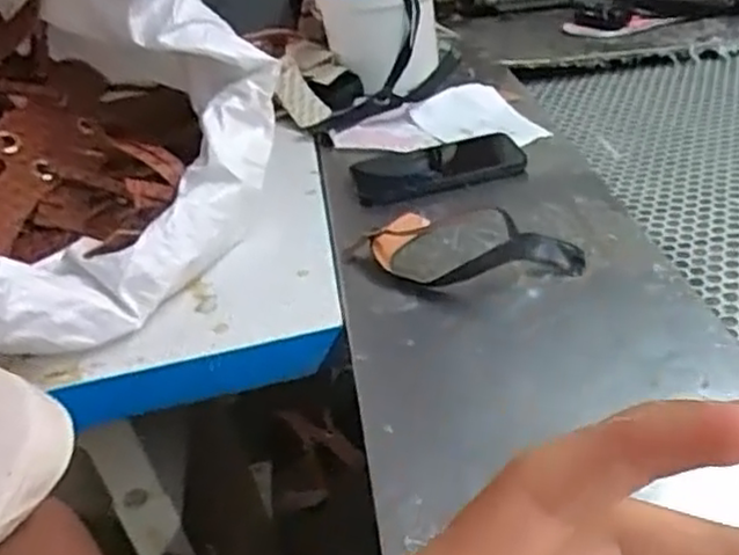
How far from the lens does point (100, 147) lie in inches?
29.49

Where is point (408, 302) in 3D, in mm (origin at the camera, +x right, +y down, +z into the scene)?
(32, 17, 559)

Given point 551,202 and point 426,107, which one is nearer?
point 551,202

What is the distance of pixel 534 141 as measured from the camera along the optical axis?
759mm

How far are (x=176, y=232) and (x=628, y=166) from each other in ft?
1.513

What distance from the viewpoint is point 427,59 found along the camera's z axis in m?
0.936

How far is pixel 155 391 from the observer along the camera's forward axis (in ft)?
1.866

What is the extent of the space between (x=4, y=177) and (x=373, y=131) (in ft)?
1.093

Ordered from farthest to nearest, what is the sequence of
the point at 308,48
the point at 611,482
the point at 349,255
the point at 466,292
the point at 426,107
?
the point at 308,48 > the point at 426,107 > the point at 349,255 > the point at 466,292 > the point at 611,482

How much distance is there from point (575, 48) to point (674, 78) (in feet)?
0.476

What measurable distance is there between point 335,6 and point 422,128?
18.2cm

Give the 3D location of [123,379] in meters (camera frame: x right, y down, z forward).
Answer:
(-0.159, 0.068, 0.563)

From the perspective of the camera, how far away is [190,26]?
63.5cm

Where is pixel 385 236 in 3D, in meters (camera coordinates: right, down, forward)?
(0.017, -0.032, 0.601)

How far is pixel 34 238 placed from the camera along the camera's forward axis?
2.218 ft

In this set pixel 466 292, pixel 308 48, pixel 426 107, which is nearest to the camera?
pixel 466 292

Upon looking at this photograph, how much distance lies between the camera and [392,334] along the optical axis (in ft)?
1.729

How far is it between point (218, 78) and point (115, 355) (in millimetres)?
245

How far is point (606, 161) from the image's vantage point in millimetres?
797

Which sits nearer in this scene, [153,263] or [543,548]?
[543,548]

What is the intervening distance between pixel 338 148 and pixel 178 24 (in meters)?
0.220

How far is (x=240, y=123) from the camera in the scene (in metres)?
0.655

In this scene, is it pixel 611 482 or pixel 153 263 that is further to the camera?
pixel 153 263
